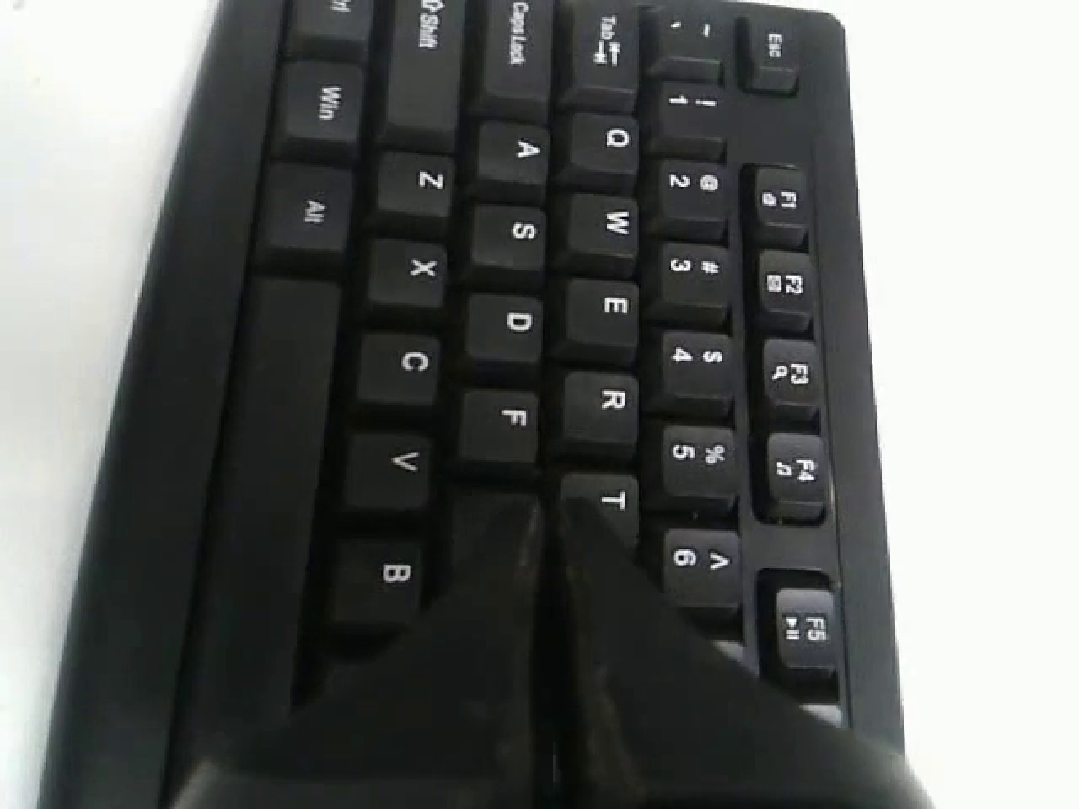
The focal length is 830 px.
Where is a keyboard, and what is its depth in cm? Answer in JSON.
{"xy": [493, 253], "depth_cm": 16.3}
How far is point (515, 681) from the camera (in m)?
0.069
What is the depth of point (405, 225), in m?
0.164
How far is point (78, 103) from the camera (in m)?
0.180
